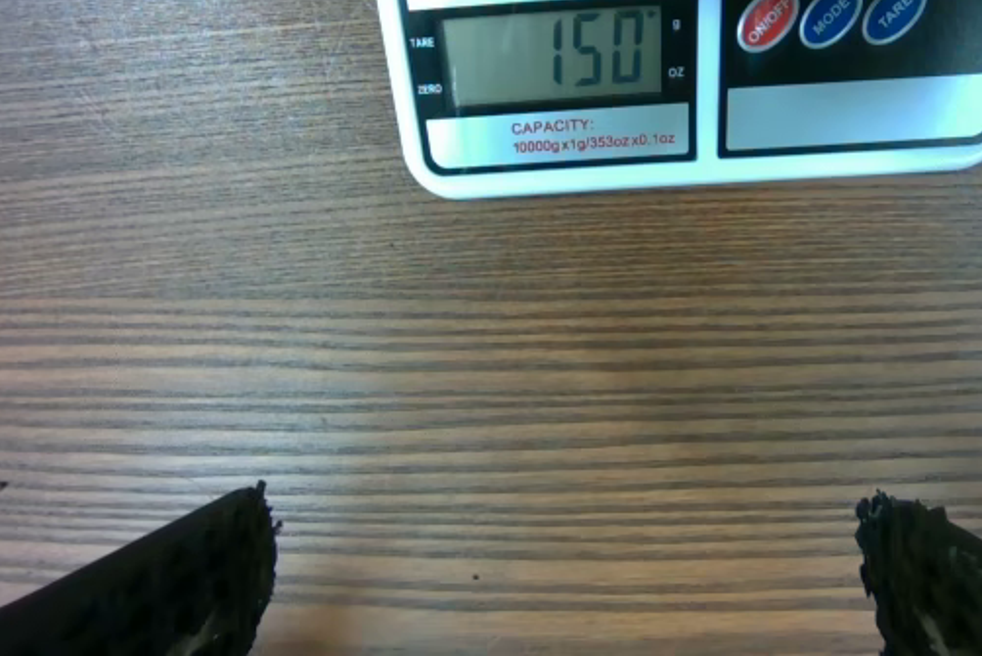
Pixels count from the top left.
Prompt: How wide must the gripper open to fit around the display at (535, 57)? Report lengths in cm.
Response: about 2.0 cm

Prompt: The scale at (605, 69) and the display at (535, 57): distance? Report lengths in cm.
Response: about 1.7 cm

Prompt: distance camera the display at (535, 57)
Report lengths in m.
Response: about 0.150 m

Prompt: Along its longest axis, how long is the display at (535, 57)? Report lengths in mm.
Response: about 50 mm

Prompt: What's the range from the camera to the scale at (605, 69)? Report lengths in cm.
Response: about 15.1 cm

